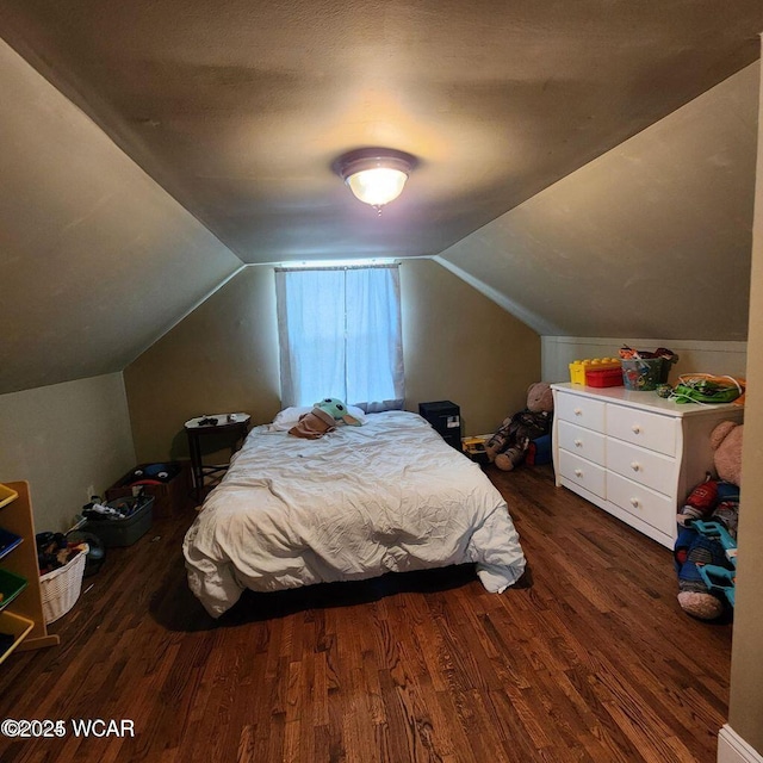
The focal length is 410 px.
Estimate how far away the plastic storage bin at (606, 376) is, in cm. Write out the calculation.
Edges: (585, 378), (622, 375)
Real span ≈ 28.9 cm
Span in pixels = √((622 - 585)² + (378 - 375)²) = 37 px
Distance from the camera = focal length · real span / span in pixels = 410 · 28.9 / 37 = 320.2 cm
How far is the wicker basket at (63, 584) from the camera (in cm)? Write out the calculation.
Edges: (85, 544), (47, 624)
Real span ≈ 45.7 cm
Span in pixels = √((85 - 47)² + (624 - 544)²) = 89 px
Distance from the camera = focal length · real span / span in pixels = 410 · 45.7 / 89 = 210.5 cm
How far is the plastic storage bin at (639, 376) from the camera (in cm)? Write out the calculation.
Edges: (622, 374), (661, 374)
Real span ≈ 28.0 cm
Span in pixels = 661 - 622 = 39 px
Distance from the camera = focal length · real span / span in pixels = 410 · 28.0 / 39 = 294.4 cm
